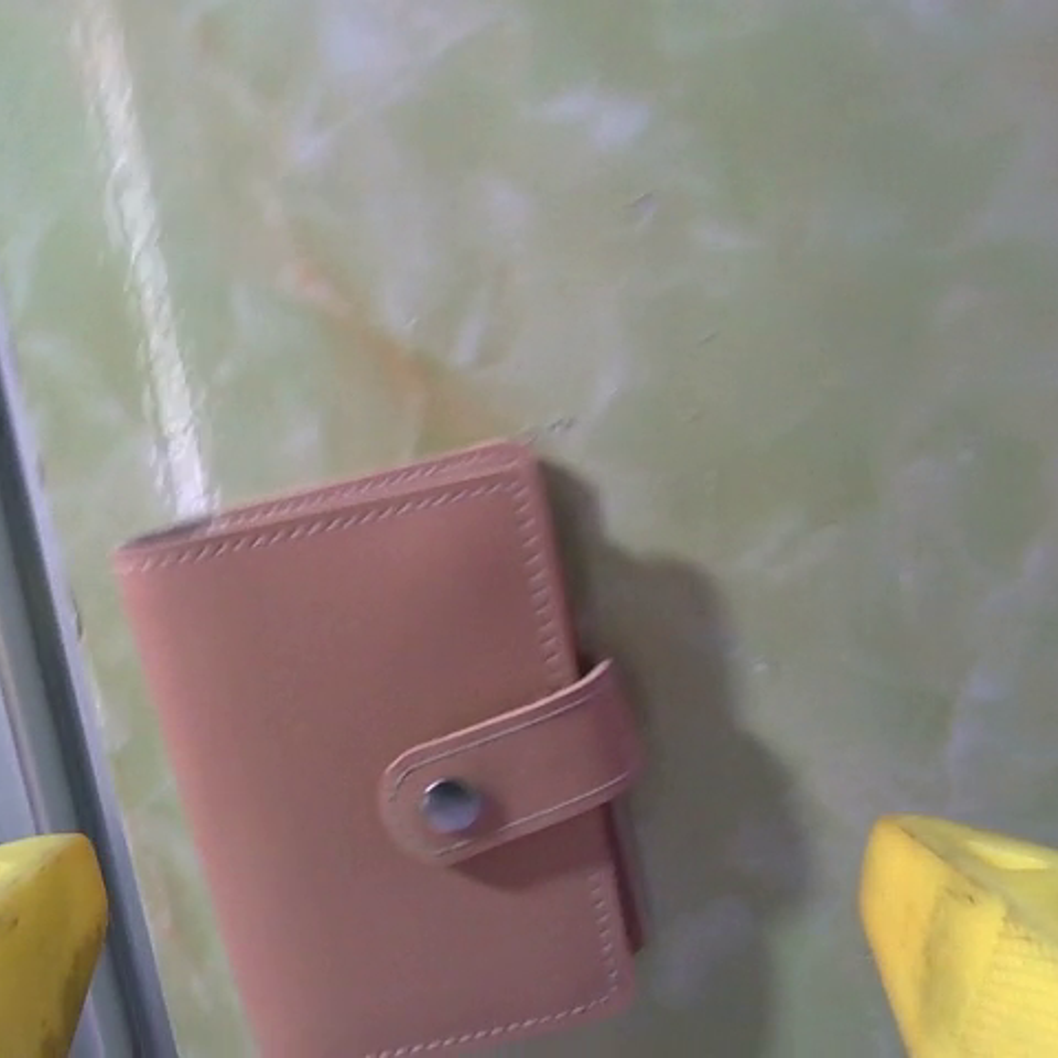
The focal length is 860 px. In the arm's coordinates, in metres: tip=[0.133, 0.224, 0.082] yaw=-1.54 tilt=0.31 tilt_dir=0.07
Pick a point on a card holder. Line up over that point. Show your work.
Card holder: pixel (382, 772)
Where the gripper would land: (481, 711)
Offset right in the image ~ -0.017 m
Offset up in the image ~ -0.012 m
Image right, in the arm's axes = (cos(yaw), sin(yaw)) = (cos(-1.54), sin(-1.54)) = (0.031, -1.000)
Image up, in the arm's axes = (-sin(yaw), cos(yaw)) = (1.000, 0.031)
Move = offset right * image right + offset up * image up = -0.017 * (0.031, -1.000) + (-0.012) * (1.000, 0.031) = (-0.013, 0.017) m
New position = tip + move = (0.133, 0.224) + (-0.013, 0.017) = (0.120, 0.241) m
Length of the move = sqrt((-0.013)**2 + 0.017**2) = 0.021 m
Lined up before moving (within 0.02 m)? 0.021 >= 0.02, so no
